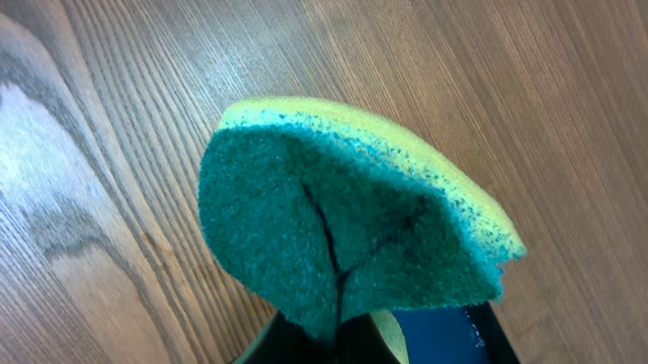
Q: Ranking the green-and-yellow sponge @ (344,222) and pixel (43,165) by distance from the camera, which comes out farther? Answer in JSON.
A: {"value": "pixel (43,165)"}
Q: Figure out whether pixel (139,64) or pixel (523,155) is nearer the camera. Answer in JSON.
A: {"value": "pixel (139,64)"}
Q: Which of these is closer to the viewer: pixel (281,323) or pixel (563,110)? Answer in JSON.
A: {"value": "pixel (281,323)"}
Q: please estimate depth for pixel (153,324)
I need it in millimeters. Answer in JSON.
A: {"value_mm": 258}
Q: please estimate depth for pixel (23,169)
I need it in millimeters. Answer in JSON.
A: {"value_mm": 237}
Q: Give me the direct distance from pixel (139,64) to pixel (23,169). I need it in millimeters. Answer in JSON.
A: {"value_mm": 113}
